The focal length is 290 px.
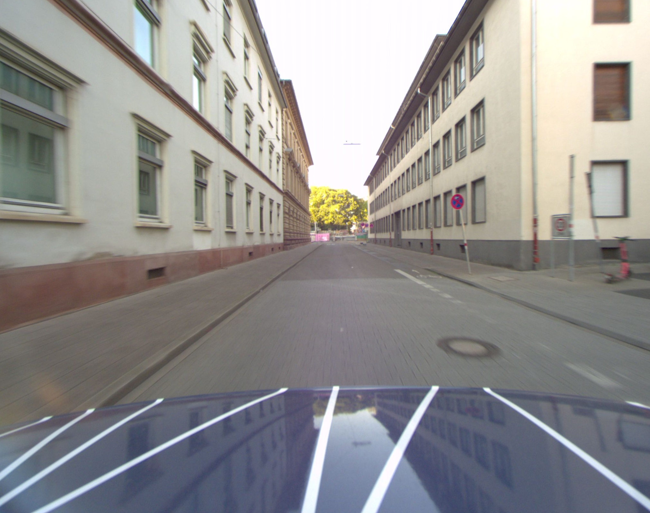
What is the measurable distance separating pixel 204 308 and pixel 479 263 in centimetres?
1188

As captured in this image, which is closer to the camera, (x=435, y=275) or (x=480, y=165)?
(x=435, y=275)

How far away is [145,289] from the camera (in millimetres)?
7670

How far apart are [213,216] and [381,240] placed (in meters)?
33.2

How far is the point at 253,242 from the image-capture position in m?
17.8

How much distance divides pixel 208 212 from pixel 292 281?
425 cm

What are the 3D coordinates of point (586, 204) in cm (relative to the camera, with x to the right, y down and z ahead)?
(934, -185, 995)

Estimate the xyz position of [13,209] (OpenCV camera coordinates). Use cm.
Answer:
(-488, -74, 478)

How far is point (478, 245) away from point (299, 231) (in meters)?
28.9

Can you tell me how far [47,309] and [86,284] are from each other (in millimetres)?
795

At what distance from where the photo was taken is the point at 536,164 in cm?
980

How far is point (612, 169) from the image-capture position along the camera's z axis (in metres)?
10.00

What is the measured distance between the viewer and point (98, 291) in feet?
20.2

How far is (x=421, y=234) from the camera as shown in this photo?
879 inches

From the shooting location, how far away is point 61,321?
17.7ft

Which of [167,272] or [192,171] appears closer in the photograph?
[167,272]

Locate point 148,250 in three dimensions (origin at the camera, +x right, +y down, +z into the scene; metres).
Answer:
(-4.58, -0.18, 7.85)

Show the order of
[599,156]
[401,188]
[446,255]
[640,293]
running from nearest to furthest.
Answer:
1. [640,293]
2. [599,156]
3. [446,255]
4. [401,188]

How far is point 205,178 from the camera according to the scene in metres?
11.3

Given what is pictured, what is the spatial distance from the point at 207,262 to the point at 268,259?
760 cm

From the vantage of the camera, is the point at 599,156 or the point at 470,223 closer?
the point at 599,156

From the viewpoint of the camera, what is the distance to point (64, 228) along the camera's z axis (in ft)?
17.5

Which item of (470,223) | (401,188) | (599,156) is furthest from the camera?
(401,188)
